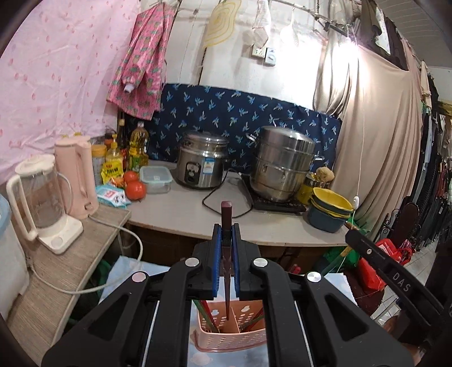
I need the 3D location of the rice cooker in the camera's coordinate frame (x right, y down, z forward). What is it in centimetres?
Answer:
(-10.7, -10.4, 76.8)
